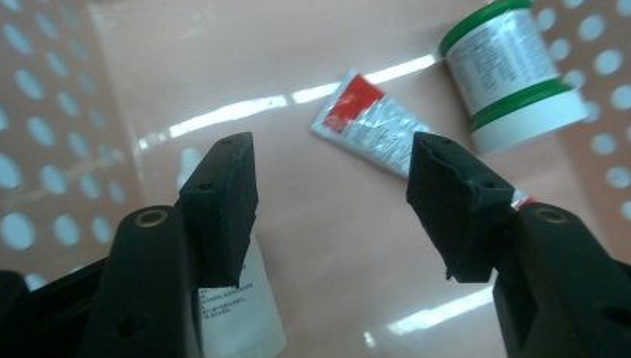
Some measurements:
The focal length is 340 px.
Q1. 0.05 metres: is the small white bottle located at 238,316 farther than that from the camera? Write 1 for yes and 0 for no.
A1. 1

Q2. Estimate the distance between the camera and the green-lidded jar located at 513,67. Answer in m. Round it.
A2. 0.13

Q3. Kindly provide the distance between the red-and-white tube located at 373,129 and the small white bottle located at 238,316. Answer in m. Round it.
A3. 0.09

